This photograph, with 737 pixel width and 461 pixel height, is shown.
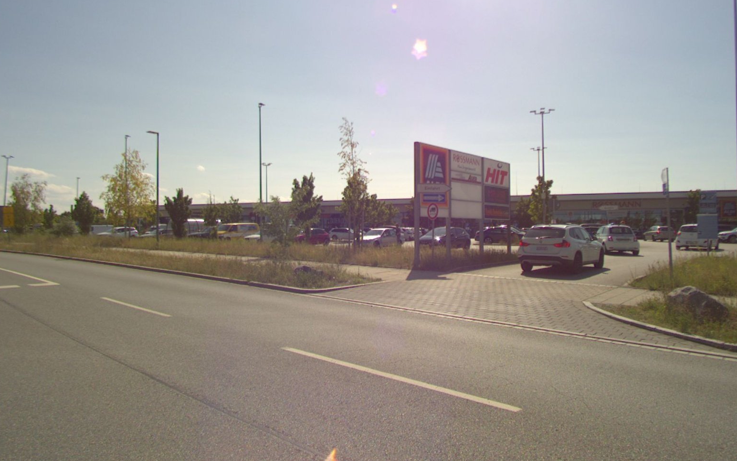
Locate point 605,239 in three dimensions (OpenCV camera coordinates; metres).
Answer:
(12.22, 0.42, 24.99)

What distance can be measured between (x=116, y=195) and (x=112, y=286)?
25.5 m

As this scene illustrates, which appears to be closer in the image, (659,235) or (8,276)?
(8,276)

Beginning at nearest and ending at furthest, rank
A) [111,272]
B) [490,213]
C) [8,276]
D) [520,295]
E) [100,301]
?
[100,301] < [520,295] < [8,276] < [111,272] < [490,213]

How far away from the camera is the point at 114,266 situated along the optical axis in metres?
18.9

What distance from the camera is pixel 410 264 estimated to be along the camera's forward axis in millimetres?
19032

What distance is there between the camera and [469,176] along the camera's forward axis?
68.5ft

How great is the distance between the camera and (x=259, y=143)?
35.2 m

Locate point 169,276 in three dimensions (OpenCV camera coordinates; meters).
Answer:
(-6.34, 1.43, 15.04)

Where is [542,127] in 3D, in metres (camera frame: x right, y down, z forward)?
(13.56, -7.82, 37.49)

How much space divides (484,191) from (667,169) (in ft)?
34.2

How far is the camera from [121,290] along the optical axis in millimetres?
11445

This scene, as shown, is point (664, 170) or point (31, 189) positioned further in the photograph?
point (31, 189)

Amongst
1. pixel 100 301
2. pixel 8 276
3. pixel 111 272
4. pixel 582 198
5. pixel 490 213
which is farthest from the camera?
pixel 582 198

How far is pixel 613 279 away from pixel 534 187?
31312mm

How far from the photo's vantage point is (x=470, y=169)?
21.0 m

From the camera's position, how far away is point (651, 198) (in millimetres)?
67114

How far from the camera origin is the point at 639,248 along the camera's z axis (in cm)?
2388

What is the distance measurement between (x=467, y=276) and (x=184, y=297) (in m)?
8.36

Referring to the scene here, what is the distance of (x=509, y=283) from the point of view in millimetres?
13161

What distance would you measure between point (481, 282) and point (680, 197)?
216 ft

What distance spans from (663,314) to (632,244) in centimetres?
1761

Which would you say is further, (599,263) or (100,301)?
(599,263)
